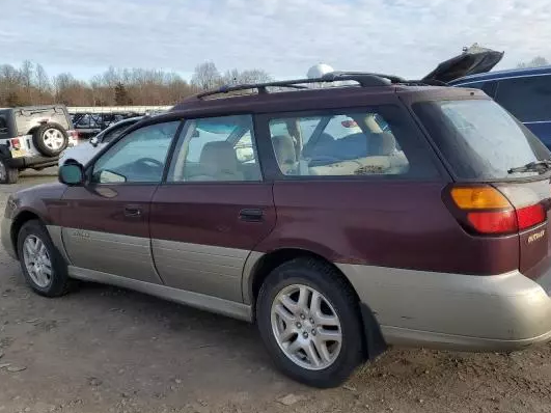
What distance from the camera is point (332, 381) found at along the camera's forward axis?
304cm

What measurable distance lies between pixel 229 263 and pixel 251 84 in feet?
3.91

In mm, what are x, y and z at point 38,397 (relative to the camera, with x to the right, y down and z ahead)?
(-1359, 1100, 3220)

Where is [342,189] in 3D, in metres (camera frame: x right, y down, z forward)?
(0.36, -0.09, 2.89)

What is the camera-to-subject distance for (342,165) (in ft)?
9.87

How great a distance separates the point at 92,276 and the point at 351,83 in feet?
8.63

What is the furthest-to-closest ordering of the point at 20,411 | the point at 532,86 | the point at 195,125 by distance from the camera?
1. the point at 532,86
2. the point at 195,125
3. the point at 20,411

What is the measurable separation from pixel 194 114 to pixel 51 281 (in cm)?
216

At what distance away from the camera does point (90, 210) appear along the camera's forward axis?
432cm

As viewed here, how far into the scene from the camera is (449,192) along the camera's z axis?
8.40ft

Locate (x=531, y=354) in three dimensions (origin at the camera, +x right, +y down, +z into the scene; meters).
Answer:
(1.57, 0.91, 3.34)

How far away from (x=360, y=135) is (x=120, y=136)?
6.94ft

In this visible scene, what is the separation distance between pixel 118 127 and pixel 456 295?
32.1ft

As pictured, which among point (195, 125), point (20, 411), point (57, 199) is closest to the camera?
point (20, 411)

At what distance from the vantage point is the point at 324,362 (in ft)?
10.1

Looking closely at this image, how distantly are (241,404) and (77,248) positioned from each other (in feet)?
7.20

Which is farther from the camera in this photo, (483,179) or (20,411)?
(20,411)

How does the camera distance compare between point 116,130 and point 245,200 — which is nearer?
point 245,200

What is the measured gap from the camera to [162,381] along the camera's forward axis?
332cm

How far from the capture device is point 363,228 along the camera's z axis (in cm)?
278

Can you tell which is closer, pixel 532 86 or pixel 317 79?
pixel 317 79

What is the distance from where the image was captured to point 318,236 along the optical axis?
9.61 feet

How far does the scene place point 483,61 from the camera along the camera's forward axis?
30.6 feet
